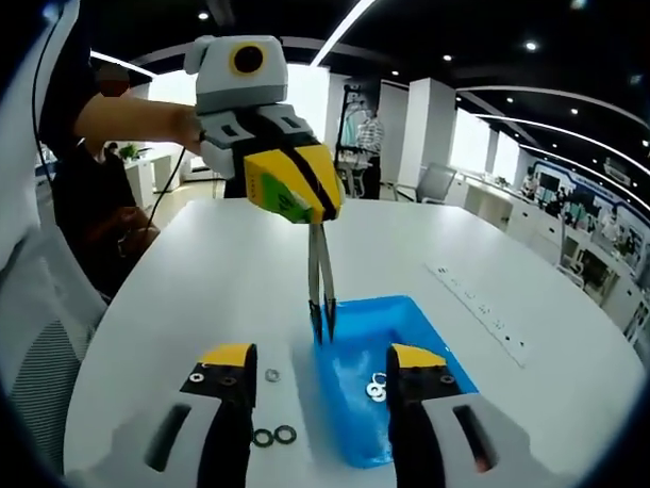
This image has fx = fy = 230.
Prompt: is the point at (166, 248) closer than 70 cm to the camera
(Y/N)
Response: Y

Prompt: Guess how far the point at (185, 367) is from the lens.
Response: I'd estimate 17.8 cm.

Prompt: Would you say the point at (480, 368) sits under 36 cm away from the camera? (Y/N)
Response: Y

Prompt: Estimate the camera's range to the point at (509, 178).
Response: It's roughly 400.1 cm from the lens.

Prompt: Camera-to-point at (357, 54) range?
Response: Approximately 287.3 cm.

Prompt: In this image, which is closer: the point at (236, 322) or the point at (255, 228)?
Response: I'd say the point at (236, 322).

